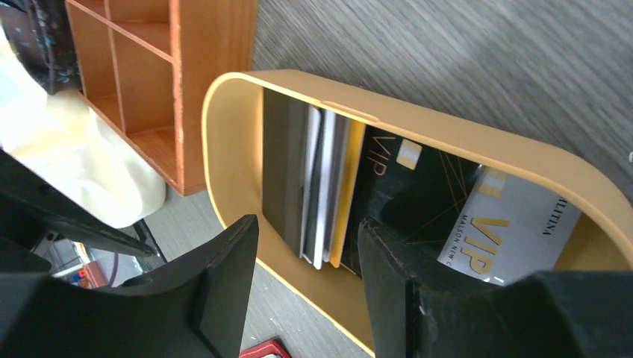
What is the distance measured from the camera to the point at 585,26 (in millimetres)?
96

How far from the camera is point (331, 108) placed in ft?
0.38

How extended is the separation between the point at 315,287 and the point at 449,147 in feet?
0.35

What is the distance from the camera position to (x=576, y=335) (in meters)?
0.03

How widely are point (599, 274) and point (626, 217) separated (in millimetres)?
65

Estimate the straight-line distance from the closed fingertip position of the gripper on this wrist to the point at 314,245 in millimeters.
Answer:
20

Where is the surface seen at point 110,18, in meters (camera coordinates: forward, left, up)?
(0.207, 0.131, 0.107)

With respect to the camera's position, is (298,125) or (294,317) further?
(294,317)

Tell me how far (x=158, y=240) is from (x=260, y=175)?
0.29 meters

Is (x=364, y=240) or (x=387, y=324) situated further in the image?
(x=364, y=240)

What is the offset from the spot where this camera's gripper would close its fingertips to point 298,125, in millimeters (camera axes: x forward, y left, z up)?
(0, 4, 45)

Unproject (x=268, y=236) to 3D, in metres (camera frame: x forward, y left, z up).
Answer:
(0.193, 0.026, -0.032)

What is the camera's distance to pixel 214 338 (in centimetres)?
8.4

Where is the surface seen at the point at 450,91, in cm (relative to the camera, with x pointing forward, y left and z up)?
(12.8, -5.5, 3.6)

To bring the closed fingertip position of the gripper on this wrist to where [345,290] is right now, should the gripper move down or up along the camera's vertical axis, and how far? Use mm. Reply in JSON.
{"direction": "down", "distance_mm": 38}

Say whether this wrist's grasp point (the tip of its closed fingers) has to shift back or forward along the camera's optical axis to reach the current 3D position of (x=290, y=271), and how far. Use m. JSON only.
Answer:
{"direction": "forward", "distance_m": 0.026}

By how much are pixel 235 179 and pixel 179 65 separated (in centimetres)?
7.2

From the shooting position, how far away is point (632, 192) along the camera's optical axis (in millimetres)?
101

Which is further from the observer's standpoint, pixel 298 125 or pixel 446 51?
pixel 298 125

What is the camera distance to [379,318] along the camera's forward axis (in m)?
0.10

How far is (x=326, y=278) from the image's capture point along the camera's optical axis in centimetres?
17.3

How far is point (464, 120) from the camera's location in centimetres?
11.5

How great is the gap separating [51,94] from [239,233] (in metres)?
0.30

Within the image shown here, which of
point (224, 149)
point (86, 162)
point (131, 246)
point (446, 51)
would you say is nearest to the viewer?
point (446, 51)

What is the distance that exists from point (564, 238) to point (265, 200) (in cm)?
14.6

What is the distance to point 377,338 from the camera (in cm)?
10.7

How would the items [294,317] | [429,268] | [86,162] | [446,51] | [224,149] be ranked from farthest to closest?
[86,162], [294,317], [224,149], [446,51], [429,268]
